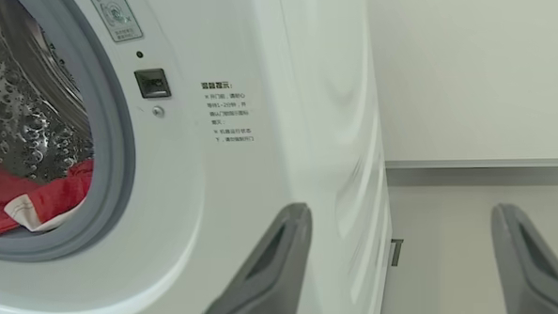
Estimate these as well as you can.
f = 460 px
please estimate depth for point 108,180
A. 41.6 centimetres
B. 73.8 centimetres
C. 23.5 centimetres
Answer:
A
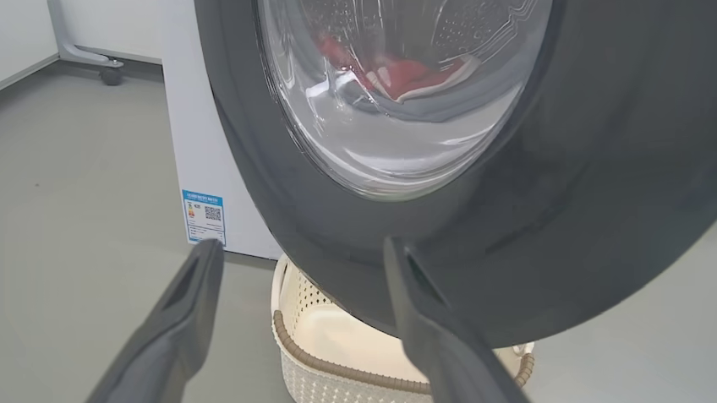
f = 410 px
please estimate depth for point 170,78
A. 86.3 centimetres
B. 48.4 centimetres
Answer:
B
